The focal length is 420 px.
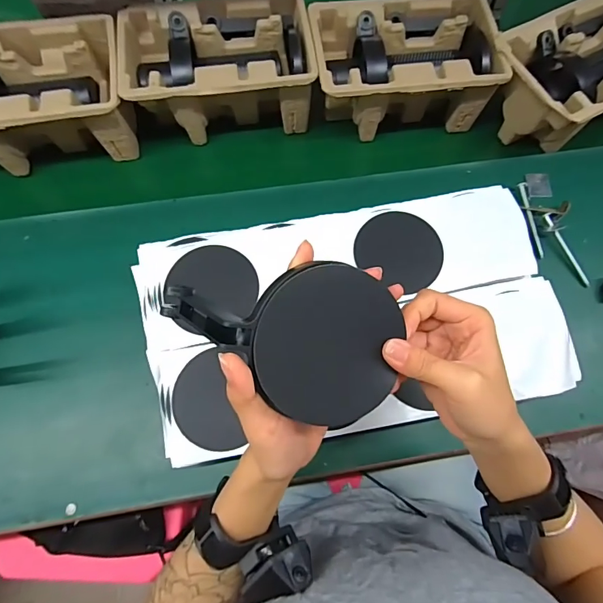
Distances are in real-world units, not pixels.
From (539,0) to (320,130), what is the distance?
2.179 ft

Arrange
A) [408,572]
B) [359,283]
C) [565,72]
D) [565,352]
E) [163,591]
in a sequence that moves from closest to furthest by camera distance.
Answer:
[359,283] < [408,572] < [163,591] < [565,352] < [565,72]

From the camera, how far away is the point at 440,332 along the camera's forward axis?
298 mm

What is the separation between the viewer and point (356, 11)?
498 mm

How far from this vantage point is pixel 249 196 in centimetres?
55.6

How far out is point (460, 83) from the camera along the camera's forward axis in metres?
0.47

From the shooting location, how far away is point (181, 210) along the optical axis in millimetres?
547

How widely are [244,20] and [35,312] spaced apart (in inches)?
17.22

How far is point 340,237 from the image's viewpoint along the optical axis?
45.6 centimetres

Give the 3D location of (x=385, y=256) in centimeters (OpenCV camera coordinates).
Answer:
(9.1, -4.9, 44.7)

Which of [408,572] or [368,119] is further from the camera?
[368,119]

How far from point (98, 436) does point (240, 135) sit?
0.41 meters

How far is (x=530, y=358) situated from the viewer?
0.42m

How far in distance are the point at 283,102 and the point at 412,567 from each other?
0.49 m

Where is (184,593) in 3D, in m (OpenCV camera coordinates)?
(-0.091, 0.229, 0.351)

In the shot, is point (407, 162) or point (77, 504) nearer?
point (77, 504)

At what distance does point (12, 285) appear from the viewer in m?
0.52

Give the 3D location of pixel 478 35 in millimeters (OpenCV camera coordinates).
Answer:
(217, -326, 493)

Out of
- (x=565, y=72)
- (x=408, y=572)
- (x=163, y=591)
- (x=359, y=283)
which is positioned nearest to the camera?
(x=359, y=283)

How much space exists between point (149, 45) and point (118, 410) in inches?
17.48

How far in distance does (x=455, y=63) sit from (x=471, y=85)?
3.2 centimetres

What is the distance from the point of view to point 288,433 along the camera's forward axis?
0.27 meters

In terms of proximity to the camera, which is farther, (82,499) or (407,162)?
(407,162)
